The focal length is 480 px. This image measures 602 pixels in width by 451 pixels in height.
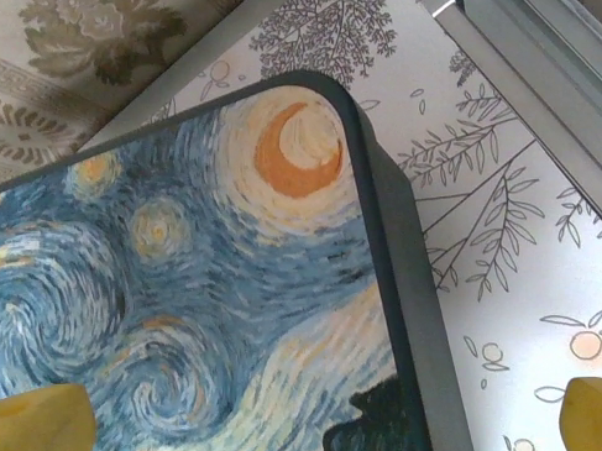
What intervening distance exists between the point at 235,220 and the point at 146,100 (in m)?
0.152

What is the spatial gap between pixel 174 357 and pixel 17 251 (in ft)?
0.180

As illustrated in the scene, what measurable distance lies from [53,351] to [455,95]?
0.143 meters

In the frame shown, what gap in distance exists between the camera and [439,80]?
166 millimetres

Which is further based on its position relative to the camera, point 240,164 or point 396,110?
point 396,110

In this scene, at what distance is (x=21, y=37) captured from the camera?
18.7 cm

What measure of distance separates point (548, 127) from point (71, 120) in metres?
0.207

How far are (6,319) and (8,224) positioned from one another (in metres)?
0.025

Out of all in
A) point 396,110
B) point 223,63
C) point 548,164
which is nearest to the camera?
point 548,164

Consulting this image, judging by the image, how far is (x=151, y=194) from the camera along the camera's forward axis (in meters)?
0.112

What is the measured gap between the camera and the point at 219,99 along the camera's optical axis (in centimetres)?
10.8

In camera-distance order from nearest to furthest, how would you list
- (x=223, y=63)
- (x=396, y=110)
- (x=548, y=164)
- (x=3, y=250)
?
1. (x=3, y=250)
2. (x=548, y=164)
3. (x=396, y=110)
4. (x=223, y=63)

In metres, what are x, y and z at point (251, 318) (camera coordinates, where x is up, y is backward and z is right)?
(-0.019, -0.098, -0.010)

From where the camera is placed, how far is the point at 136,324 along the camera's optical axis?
10.9cm

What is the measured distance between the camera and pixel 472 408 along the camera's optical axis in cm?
14.9

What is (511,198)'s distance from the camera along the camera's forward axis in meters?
0.152

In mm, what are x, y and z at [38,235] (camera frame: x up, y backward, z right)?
(-2, -124, -66)

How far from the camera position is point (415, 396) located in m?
0.085

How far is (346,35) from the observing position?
0.183 m

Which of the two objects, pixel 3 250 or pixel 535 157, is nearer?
pixel 3 250

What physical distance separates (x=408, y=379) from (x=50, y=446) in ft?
0.205

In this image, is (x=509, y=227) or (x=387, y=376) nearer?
(x=387, y=376)

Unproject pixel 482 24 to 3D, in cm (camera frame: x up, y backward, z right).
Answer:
(7.4, -17.3, 6.7)
